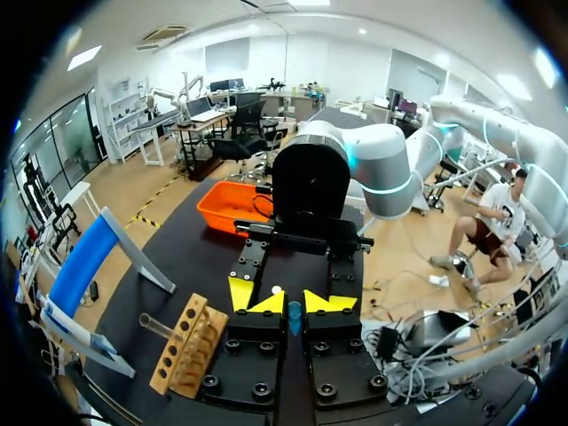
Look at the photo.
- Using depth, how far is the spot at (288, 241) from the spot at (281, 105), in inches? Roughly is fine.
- 161 in
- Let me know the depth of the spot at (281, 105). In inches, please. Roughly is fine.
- 135 in
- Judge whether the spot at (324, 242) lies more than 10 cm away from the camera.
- Yes
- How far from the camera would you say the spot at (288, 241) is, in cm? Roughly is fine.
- 17 cm
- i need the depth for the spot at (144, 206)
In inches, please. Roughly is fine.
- 69 in
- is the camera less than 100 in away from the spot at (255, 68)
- No
